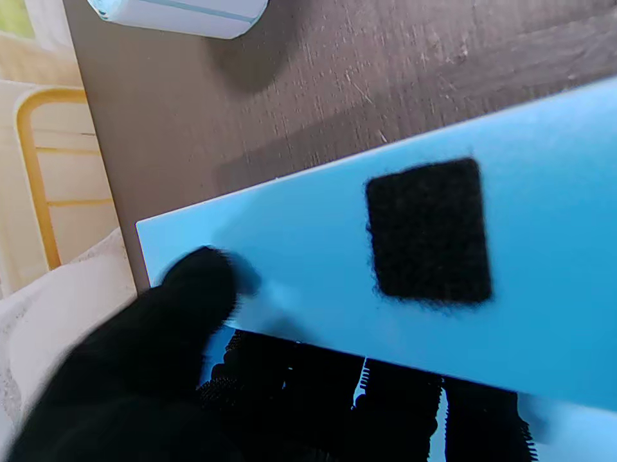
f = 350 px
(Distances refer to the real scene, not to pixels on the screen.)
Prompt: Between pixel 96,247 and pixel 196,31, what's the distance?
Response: Approximately 0.255m.

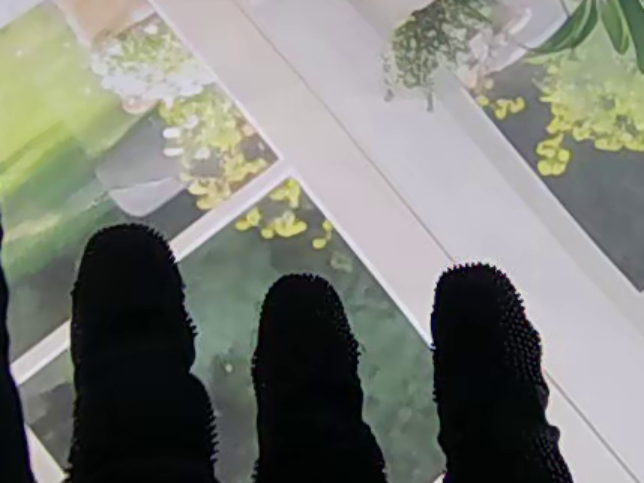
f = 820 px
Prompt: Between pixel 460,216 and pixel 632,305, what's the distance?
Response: Approximately 0.125m.

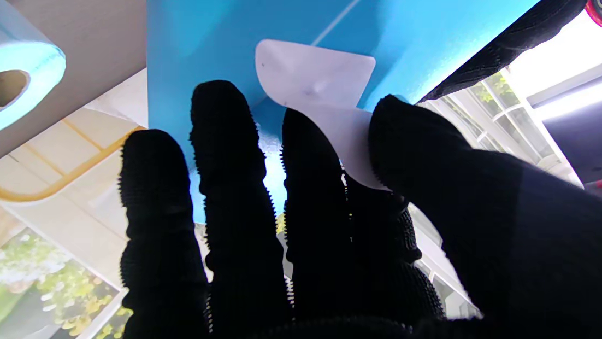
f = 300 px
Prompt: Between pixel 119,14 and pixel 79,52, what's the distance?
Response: Approximately 0.057m.

